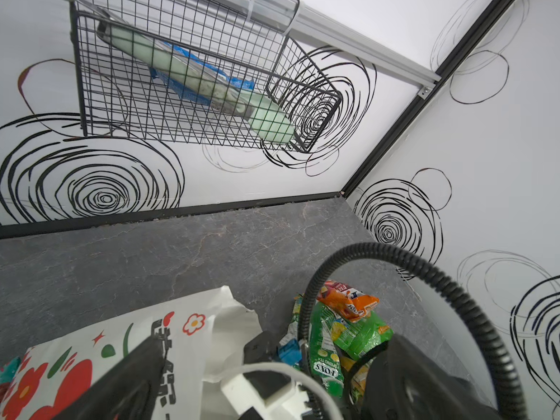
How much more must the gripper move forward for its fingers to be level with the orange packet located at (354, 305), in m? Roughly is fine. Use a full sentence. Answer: The fingertips would draw level with the orange packet located at (354, 305) after a forward move of 0.29 metres.
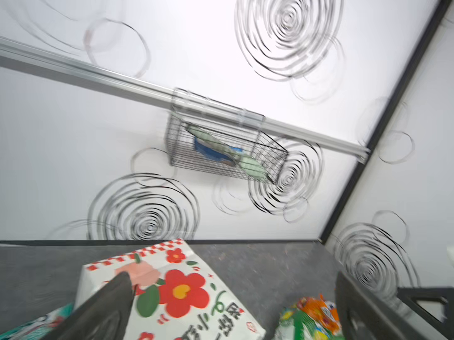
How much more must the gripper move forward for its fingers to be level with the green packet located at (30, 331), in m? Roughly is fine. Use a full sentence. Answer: The fingertips would draw level with the green packet located at (30, 331) after a forward move of 0.11 metres.
